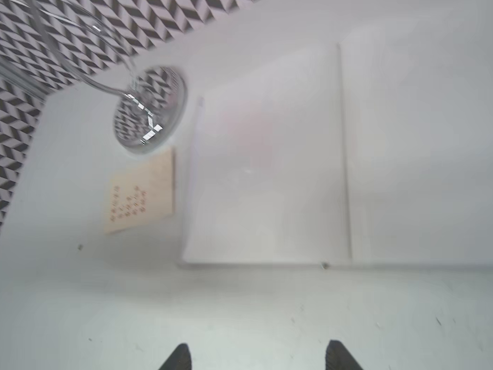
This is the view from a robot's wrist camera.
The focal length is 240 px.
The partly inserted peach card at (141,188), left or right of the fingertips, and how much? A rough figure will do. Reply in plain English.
About 6 inches to the left, I think.
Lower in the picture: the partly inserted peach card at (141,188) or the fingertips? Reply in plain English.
The fingertips are lower in the picture.
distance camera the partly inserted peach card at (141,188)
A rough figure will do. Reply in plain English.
It's about 15 inches away.
